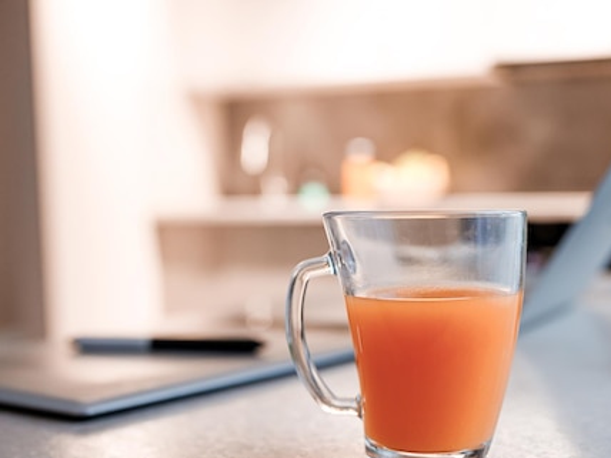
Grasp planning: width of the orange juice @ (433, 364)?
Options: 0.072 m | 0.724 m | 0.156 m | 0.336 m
0.072 m
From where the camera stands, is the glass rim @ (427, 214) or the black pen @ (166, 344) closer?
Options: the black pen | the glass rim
the glass rim
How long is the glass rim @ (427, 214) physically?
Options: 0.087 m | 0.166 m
0.087 m
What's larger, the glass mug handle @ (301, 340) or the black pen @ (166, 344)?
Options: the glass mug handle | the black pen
the black pen
